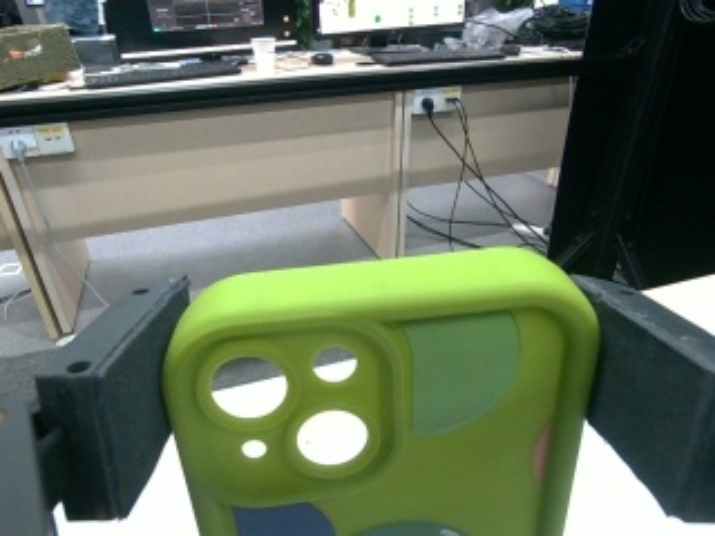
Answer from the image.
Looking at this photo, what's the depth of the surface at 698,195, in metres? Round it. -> around 1.26 m
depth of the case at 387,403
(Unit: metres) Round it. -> around 0.09 m
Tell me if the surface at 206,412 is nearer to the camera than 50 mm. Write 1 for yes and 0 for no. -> 0
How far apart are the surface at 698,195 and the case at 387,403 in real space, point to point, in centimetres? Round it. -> around 147 cm
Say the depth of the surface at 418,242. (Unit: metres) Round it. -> around 2.04 m
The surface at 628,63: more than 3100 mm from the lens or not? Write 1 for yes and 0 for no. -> 0
